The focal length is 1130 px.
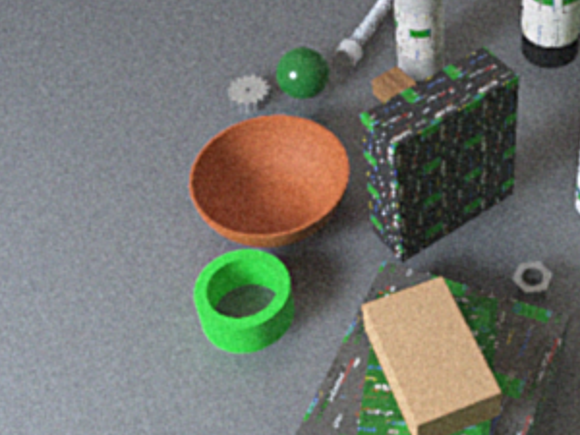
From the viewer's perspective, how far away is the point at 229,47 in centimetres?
152.2

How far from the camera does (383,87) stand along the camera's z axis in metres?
1.410

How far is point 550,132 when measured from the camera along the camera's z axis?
136.5 cm

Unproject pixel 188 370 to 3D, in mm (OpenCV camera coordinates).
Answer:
(-103, 158, 1224)

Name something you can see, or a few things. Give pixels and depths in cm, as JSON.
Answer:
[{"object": "bolt", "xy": [362, 33], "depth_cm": 147.6}, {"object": "bottle", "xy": [418, 4], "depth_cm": 134.1}, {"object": "gear", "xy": [250, 95], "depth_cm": 143.5}]

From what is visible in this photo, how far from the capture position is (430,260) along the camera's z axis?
4.169ft

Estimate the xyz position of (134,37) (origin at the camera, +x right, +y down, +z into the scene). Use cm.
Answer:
(-20.7, -24.2, 155.4)

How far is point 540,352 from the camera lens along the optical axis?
112.0cm

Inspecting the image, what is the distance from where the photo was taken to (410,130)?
1129 mm

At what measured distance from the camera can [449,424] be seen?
1052 millimetres

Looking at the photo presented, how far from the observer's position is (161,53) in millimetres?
1529
